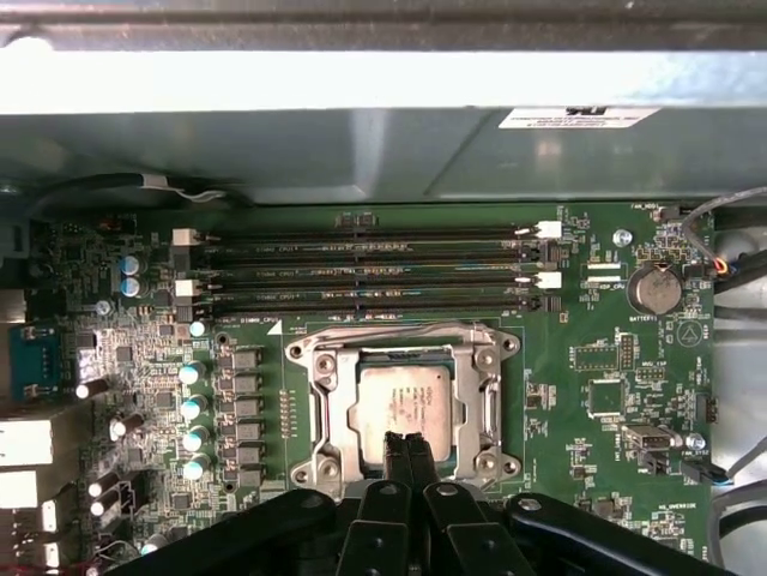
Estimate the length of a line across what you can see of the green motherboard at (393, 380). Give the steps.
Real size ≈ 29.6 cm
Endpoints: (62, 380), (710, 380)
Size in the image = 710 − 62 = 648 px
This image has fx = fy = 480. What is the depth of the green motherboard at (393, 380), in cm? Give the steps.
Depth = focal length × real size ÷ size in the image = 480 × 29.6 ÷ 648 = 21.9 cm
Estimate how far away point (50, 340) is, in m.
0.20
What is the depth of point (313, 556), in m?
0.10
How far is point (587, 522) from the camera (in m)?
0.10
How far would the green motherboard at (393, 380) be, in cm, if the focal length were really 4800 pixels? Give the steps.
Depth = focal length × real size ÷ size in the image = 4800 × 29.6 ÷ 648 = 219.3 cm
